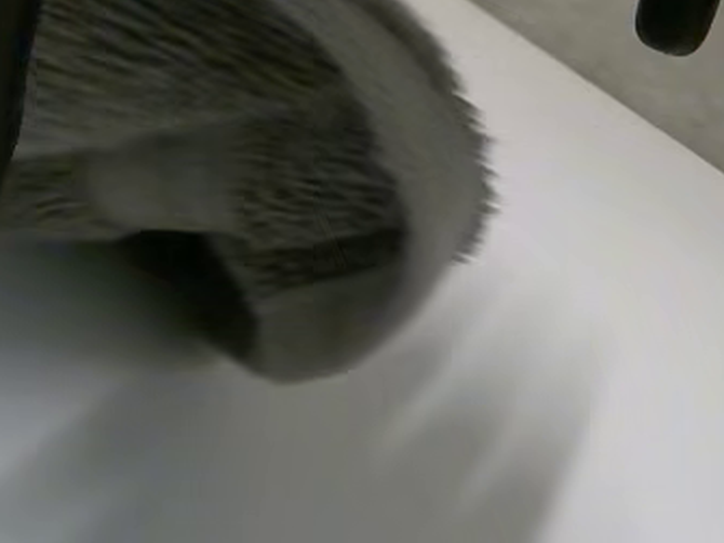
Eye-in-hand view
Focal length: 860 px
point column 671, row 133 distance from viewpoint (inches): 23.9
point column 716, row 61 distance from viewpoint (inches): 22.7
point column 601, row 46 distance from viewpoint (inches): 24.0
point column 712, row 150 distance from viewpoint (inches): 23.6
point column 688, row 180 distance from viewpoint (inches): 22.3
point column 712, row 150 to point column 671, row 133 dist (inches): 1.3
distance from point column 688, row 180 to point column 716, row 61 (inches): 3.6
